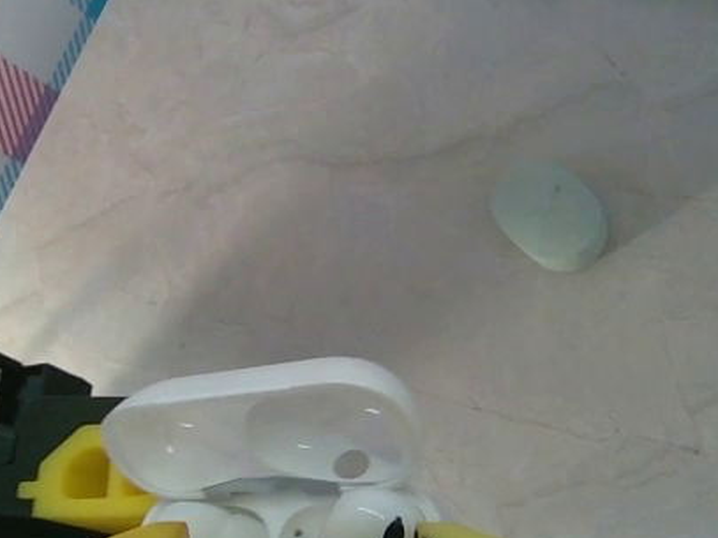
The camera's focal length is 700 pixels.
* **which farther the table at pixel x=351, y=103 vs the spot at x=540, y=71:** the table at pixel x=351, y=103
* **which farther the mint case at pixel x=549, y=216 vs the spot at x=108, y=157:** the spot at x=108, y=157
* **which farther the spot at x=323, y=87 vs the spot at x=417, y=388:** the spot at x=323, y=87
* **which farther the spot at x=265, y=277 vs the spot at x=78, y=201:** the spot at x=78, y=201
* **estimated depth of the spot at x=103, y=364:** 51 centimeters
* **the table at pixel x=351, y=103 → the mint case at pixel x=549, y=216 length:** 18 centimeters
